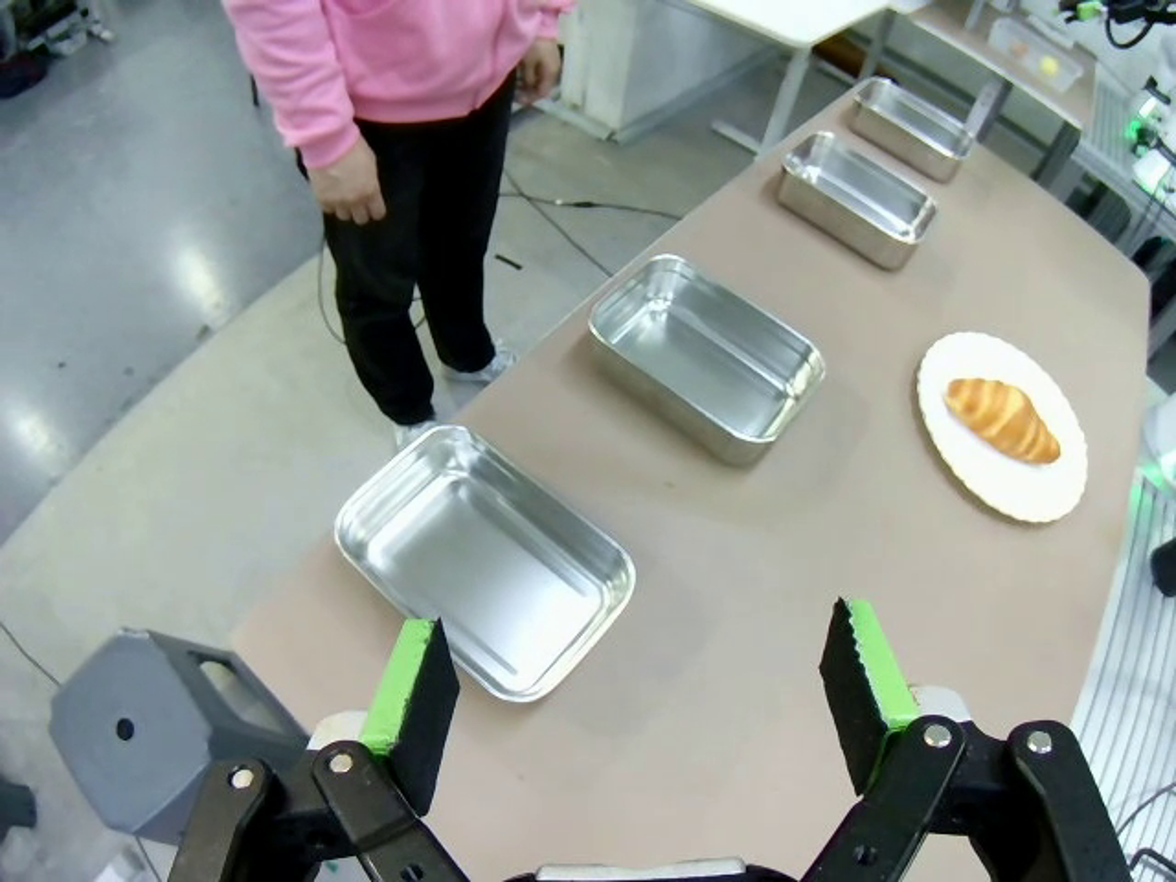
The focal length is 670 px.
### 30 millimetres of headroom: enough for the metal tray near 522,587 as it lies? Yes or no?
no

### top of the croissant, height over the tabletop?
Measured up from the tabletop, the highest point of the croissant is at 47 millimetres.

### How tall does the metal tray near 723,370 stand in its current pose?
As it sits, the metal tray near 723,370 is 55 millimetres tall.

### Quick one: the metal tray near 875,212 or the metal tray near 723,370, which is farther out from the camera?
Of the metal tray near 723,370 and the metal tray near 875,212, the more remote from the camera is the metal tray near 875,212.

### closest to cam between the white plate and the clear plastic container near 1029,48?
The nearer to the camera, of the white plate and the clear plastic container near 1029,48, is the white plate.

